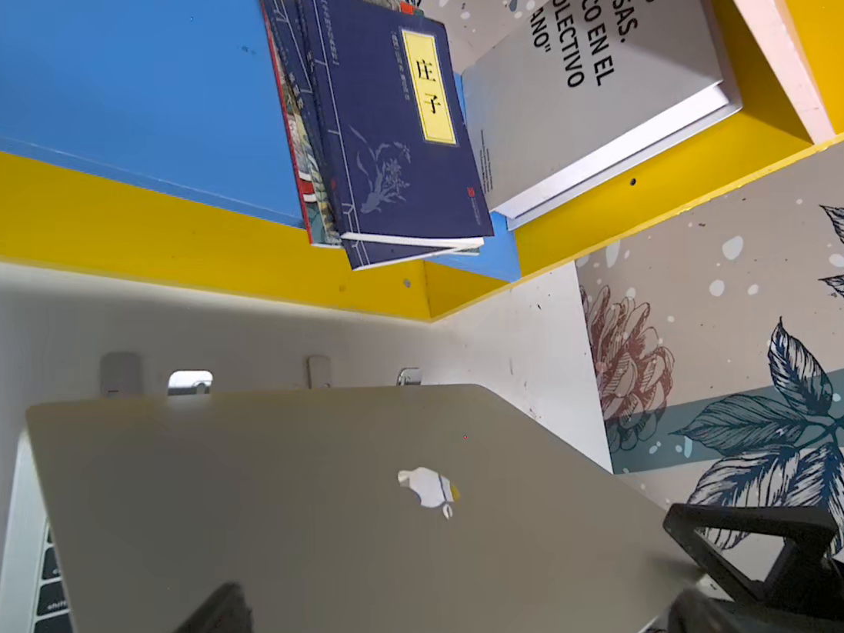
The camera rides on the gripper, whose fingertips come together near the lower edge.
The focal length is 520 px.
**Which one is the hand closer to, the apple logo or the laptop at x=445, y=561?**
laptop

